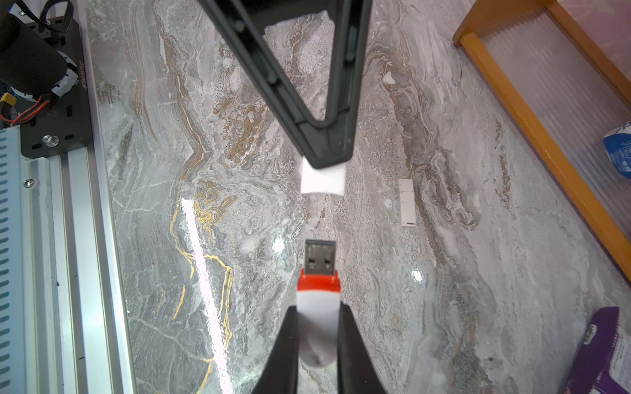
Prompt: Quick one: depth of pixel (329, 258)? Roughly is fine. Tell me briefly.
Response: Somewhere near 9cm.

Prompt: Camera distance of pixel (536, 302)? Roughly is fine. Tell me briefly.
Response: Roughly 25cm.

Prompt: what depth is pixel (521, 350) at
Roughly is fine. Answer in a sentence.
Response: The camera is 24cm from pixel (521, 350).

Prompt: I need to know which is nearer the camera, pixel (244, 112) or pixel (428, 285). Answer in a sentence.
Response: It's pixel (428, 285).

